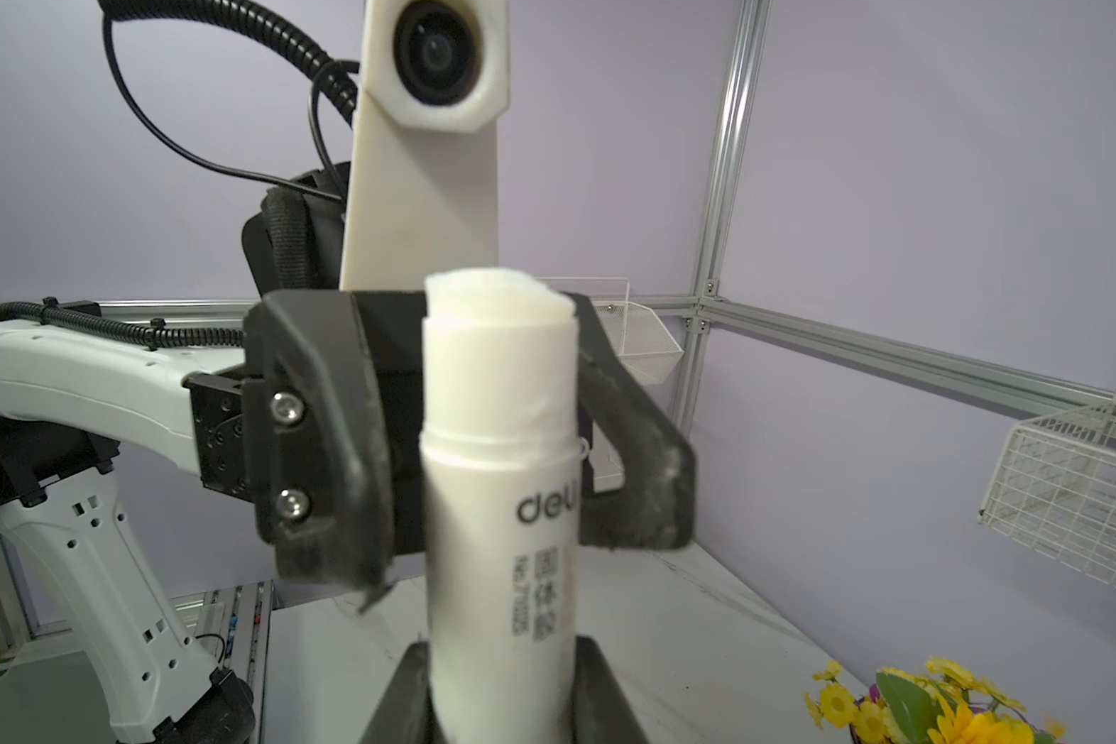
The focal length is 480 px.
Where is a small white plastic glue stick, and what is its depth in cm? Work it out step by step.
Pixel: (498, 437)
Edge pixels: (426, 549), (576, 549)
Span in pixels = 576 - 426 = 150 px
True span ~ 2.2 cm
Depth = focal length * true span / span in pixels = 480 * 2.2 / 150 = 7.0 cm
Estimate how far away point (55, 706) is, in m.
0.54
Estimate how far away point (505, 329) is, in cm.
6.3
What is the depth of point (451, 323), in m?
0.07
